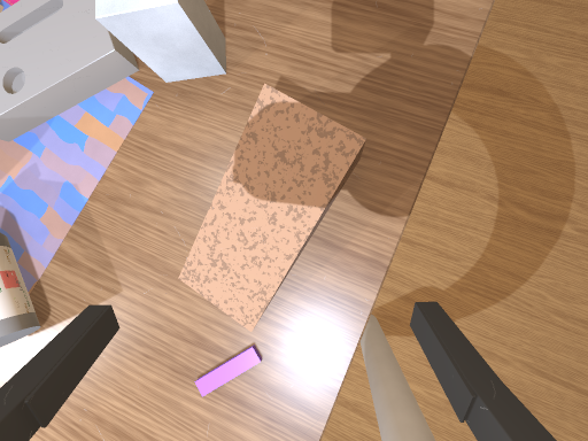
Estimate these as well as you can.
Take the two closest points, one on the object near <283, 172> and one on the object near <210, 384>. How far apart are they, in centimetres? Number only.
1.1
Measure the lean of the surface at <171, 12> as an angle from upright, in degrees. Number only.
0
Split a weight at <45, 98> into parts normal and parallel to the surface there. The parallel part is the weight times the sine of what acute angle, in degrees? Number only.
89
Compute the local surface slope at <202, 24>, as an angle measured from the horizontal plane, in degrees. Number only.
90
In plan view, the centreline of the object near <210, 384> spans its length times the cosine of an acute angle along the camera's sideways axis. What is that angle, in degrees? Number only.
32
